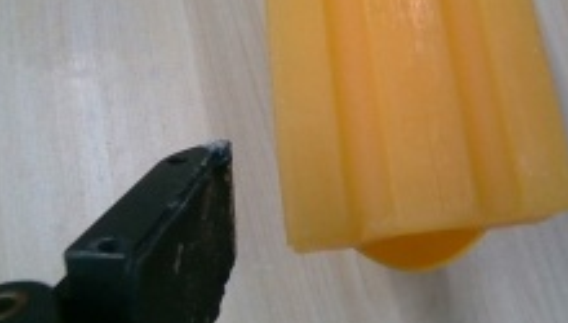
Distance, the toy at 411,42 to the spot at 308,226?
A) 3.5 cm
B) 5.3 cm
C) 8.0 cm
B)
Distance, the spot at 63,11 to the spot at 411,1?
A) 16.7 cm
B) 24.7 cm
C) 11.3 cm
A)
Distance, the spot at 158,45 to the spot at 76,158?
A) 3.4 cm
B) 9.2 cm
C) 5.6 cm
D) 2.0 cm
C)
